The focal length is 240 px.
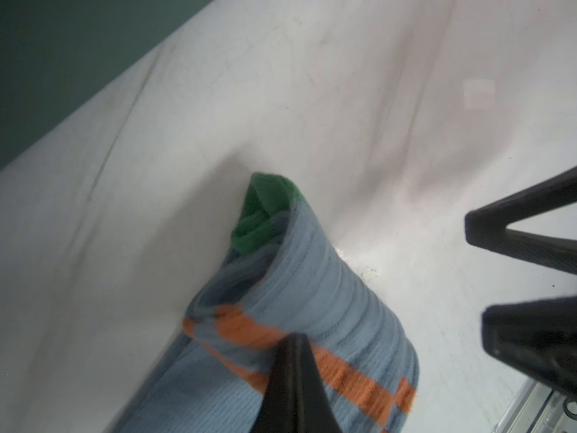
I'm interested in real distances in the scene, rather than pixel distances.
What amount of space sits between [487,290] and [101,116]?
0.793 ft

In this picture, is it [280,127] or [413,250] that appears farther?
[413,250]

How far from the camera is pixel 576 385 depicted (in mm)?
62

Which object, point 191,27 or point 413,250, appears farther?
point 413,250

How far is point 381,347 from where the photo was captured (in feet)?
0.341

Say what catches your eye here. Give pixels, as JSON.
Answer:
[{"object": "tray", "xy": [8, 75]}]

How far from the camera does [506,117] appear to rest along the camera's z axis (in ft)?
0.542

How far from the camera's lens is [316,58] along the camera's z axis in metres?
0.114

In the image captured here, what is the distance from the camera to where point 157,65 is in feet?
0.304

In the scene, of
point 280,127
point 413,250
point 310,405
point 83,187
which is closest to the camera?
point 310,405

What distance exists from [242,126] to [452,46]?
0.459 ft

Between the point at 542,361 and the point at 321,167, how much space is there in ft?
0.316

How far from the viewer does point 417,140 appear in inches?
5.48

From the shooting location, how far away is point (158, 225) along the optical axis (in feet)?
0.321

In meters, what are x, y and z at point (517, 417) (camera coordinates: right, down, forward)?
(0.191, 0.156, 0.200)

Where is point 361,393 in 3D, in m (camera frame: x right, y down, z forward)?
(0.029, 0.065, 0.097)

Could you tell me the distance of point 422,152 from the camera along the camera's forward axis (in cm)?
14.1

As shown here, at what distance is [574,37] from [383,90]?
0.204 meters
